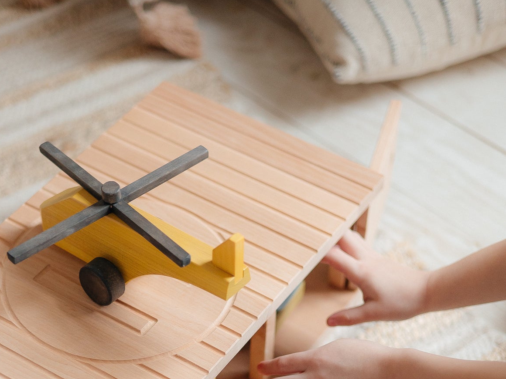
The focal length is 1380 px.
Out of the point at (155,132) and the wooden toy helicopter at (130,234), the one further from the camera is the point at (155,132).
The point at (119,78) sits 61.1 inches from the camera.
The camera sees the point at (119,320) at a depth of 41.8 inches.
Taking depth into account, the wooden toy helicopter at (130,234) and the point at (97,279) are 1.7 inches apart.
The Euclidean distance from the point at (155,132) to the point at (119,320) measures 9.2 inches.
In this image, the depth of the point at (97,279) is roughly 41.1 inches.
